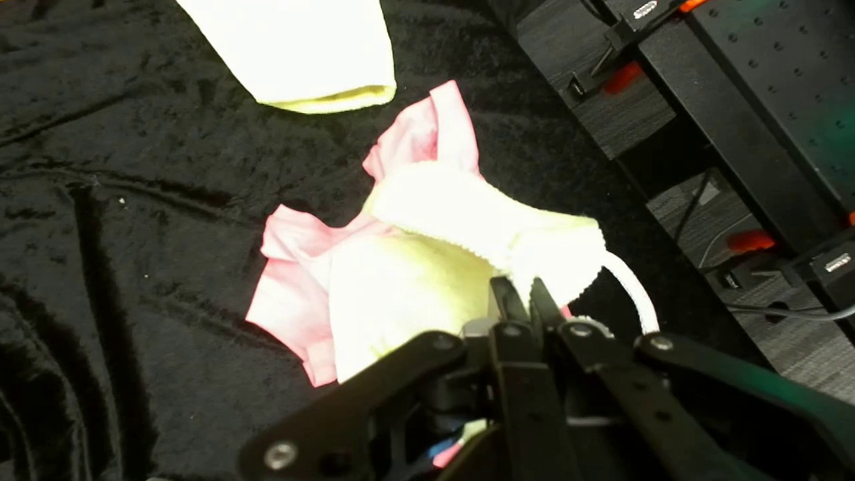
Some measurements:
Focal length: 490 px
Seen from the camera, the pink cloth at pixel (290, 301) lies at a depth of 43.8 centimeters.
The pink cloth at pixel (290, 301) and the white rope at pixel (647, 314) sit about 31.6 centimeters from each other.
